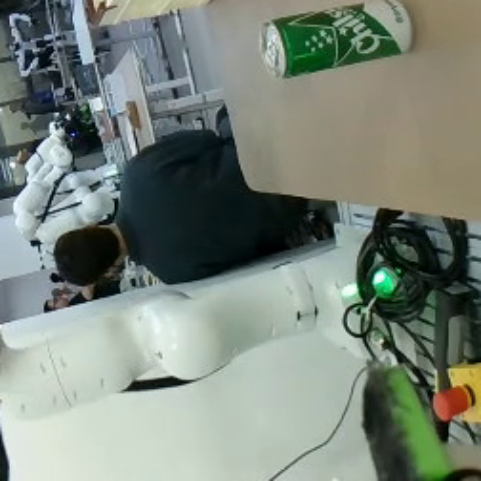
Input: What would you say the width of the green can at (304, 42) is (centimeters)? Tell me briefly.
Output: 5.3 cm
